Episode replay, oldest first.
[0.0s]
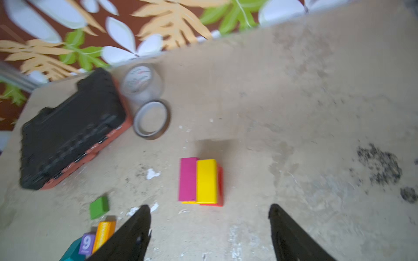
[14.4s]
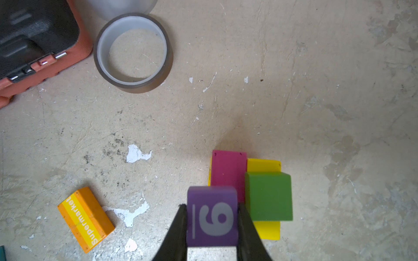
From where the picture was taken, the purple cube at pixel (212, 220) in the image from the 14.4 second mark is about eighty-four millimetres away.
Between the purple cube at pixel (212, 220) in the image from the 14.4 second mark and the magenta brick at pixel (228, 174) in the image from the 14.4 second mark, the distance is forty-three millimetres.
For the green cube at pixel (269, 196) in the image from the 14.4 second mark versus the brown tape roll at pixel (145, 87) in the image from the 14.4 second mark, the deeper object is the brown tape roll.
